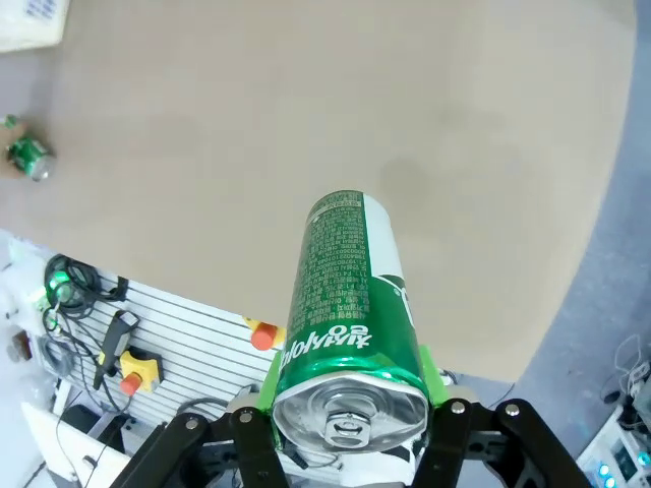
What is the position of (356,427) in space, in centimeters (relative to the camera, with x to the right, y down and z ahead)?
(1.1, 5.0, 9.9)

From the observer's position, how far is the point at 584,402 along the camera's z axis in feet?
4.961

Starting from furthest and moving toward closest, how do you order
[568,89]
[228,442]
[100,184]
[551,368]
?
1. [551,368]
2. [100,184]
3. [568,89]
4. [228,442]

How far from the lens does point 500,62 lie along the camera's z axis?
1.109 ft

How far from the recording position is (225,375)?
2.428ft

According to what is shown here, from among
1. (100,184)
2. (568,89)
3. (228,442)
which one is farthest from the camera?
(100,184)

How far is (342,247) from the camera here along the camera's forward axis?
0.138m

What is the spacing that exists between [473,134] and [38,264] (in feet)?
2.640

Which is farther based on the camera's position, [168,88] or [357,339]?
[168,88]

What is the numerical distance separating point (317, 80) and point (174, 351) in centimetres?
61.0

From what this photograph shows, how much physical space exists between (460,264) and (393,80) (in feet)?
0.759

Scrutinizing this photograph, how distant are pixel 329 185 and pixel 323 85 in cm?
11.8

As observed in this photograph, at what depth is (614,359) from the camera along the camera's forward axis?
139.6 cm

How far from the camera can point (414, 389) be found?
0.092 m

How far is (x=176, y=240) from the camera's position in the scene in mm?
507

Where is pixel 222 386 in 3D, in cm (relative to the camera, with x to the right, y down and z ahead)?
(-20.3, 28.3, 74.7)

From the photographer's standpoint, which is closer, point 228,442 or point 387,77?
point 228,442

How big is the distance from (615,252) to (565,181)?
4.302 ft

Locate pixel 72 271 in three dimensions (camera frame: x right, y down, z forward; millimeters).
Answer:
(-488, 33, 631)

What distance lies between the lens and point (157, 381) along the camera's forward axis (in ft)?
2.360

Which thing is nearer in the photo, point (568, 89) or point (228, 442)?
point (228, 442)

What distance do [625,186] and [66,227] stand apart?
1.798m

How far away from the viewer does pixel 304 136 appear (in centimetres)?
41.8
